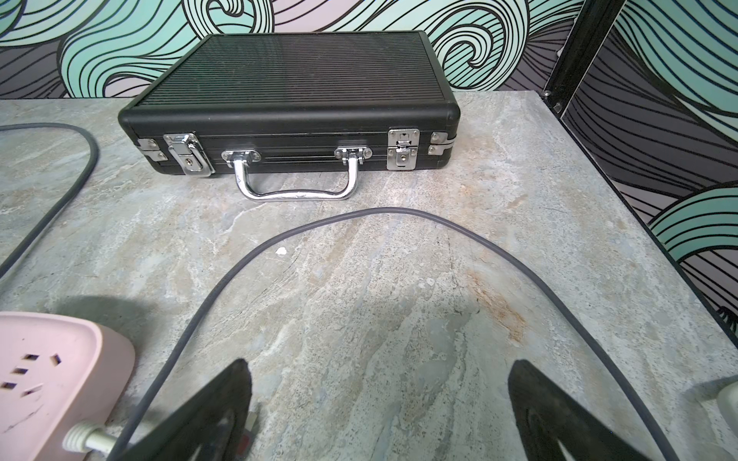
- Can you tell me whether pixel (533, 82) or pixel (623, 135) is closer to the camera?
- pixel (623, 135)
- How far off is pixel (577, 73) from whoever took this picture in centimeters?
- 36.4 cm
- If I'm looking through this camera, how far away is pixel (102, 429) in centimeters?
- 14.2 cm
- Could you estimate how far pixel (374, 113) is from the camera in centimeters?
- 23.4 cm
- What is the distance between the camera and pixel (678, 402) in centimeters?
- 15.8 cm
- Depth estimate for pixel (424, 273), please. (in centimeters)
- 21.0 cm
